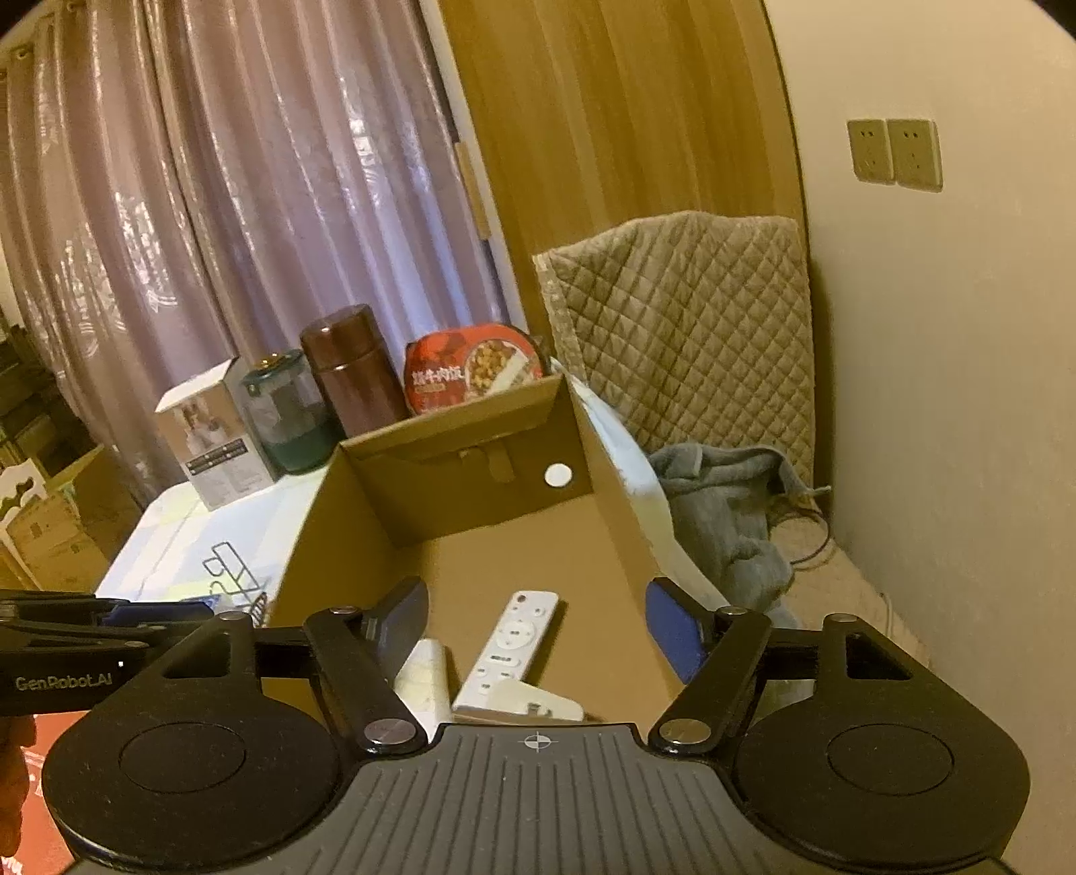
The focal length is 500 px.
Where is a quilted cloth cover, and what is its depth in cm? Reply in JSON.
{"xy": [681, 317], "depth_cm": 67.6}
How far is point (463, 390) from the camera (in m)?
0.644
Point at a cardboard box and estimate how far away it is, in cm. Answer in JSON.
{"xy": [446, 497], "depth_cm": 46.0}
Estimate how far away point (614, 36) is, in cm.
50.6
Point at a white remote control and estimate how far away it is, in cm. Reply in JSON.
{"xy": [506, 657], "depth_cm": 33.0}
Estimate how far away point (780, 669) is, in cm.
8.0
